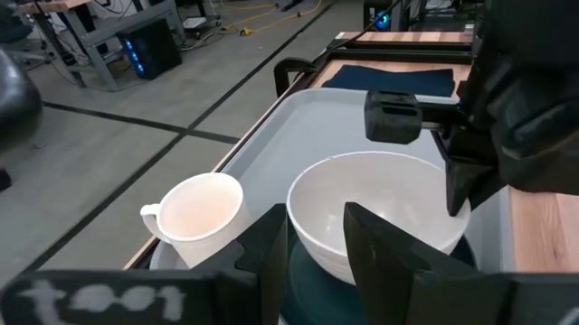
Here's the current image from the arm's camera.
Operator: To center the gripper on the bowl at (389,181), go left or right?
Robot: right
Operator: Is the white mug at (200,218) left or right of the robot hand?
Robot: left
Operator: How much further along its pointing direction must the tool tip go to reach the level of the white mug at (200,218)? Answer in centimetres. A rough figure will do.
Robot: about 17 centimetres
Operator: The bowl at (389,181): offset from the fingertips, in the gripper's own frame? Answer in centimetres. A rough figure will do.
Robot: right by 9 centimetres, down by 6 centimetres, forward by 17 centimetres
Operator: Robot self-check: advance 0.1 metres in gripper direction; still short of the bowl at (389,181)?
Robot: yes
